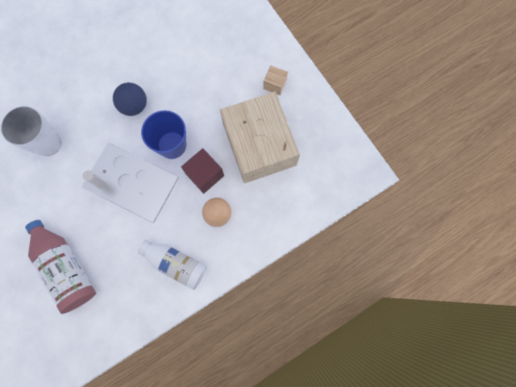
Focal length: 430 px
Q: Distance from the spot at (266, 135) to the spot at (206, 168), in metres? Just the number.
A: 0.128
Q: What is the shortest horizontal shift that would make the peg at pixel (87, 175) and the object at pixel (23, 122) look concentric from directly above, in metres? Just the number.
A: 0.145
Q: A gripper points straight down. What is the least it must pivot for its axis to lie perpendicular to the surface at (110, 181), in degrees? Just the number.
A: 0
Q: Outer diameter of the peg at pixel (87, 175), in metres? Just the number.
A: 0.020
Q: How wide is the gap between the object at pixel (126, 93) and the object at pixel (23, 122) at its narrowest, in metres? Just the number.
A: 0.123
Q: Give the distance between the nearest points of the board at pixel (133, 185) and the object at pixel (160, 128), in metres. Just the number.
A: 0.023
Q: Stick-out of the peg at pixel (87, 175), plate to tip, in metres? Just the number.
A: 0.067
